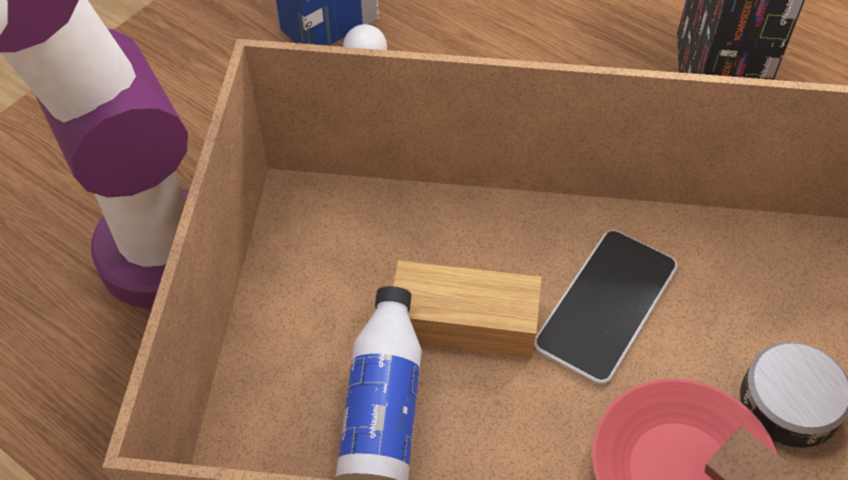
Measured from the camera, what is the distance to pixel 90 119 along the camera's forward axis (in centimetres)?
74.0

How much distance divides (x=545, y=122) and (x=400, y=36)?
281mm

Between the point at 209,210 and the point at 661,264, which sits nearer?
the point at 209,210

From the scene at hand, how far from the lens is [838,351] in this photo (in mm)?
896

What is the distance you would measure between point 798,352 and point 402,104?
1.328 feet

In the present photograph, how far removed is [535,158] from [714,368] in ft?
0.83

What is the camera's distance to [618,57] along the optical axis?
3.655 ft

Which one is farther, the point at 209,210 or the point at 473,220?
the point at 473,220

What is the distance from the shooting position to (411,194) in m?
1.00

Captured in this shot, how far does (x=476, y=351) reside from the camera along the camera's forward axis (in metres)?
0.90

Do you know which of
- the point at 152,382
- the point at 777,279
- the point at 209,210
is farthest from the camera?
the point at 777,279

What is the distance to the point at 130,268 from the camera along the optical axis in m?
0.91

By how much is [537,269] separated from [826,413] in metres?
0.28

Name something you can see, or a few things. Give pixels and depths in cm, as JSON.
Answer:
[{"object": "bottle", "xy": [381, 393], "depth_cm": 79.4}, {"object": "phone", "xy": [605, 307], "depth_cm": 91.3}]

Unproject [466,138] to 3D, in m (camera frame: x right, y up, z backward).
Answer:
(0.040, 0.095, -0.949)

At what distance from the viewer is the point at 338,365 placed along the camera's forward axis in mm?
889

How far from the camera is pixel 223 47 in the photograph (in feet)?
3.69

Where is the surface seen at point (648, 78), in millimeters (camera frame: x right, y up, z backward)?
(190, 137, -862)
